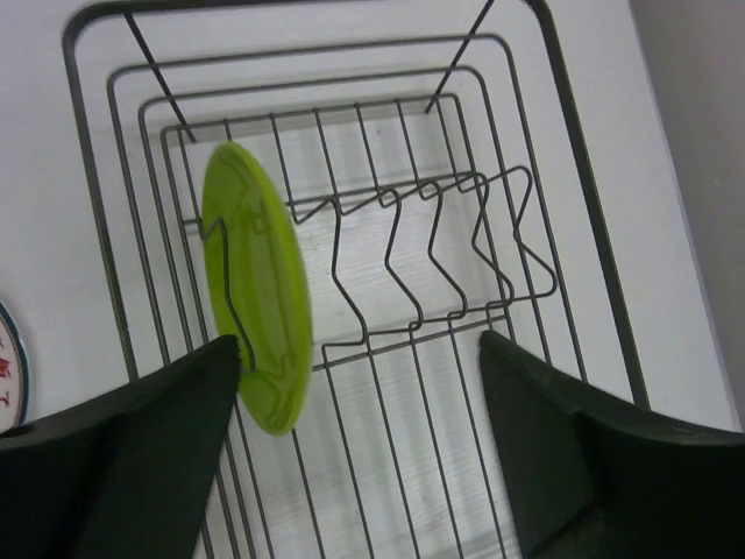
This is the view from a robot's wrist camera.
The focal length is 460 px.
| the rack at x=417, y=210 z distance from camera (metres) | 0.349 |
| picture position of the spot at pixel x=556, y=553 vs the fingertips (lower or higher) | lower |
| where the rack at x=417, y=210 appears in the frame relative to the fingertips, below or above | above |
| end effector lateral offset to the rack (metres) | right by 0.038 |
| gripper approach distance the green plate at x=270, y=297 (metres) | 0.051 |
